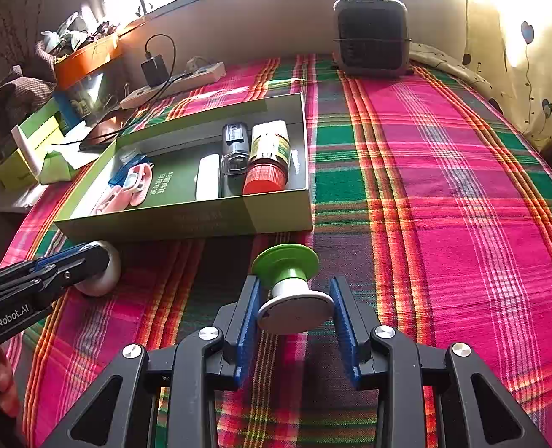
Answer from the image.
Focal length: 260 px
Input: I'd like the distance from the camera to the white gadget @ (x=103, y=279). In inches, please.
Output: 6.1
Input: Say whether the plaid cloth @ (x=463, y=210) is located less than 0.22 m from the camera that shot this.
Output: Yep.
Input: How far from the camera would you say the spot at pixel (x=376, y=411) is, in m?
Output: 0.090
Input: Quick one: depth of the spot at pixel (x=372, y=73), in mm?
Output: 326
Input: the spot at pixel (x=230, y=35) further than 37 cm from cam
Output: Yep.
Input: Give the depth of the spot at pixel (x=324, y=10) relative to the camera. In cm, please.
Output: 41.0
